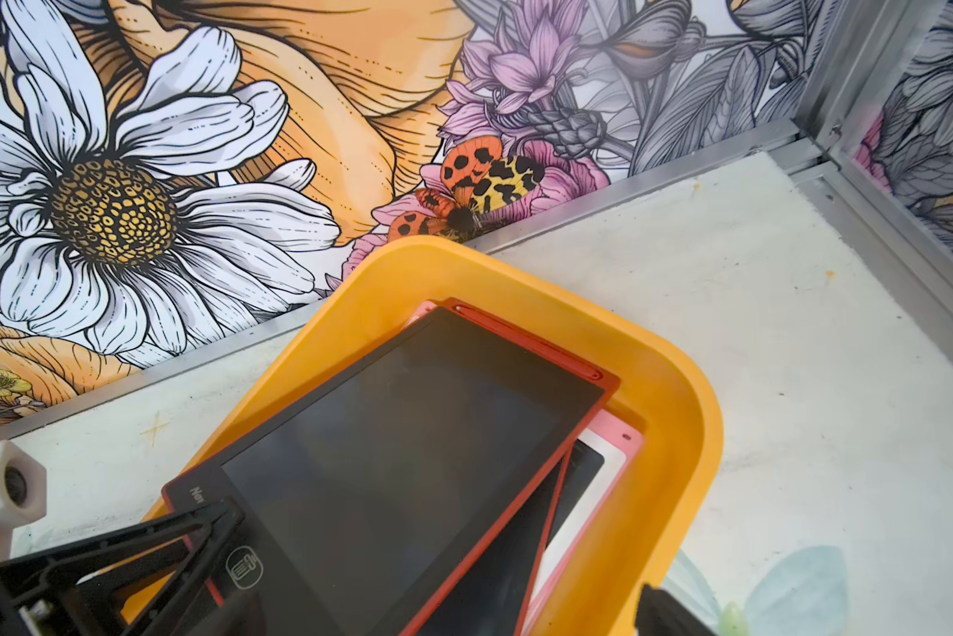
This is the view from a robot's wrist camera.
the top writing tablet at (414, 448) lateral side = Left.
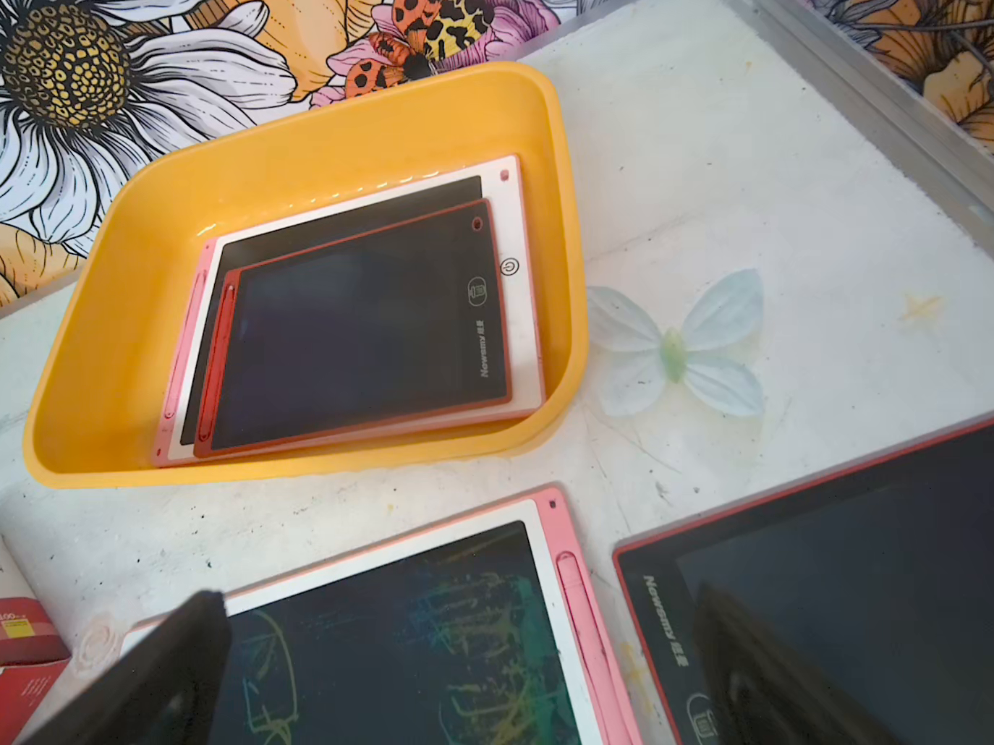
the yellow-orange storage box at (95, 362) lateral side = Left.
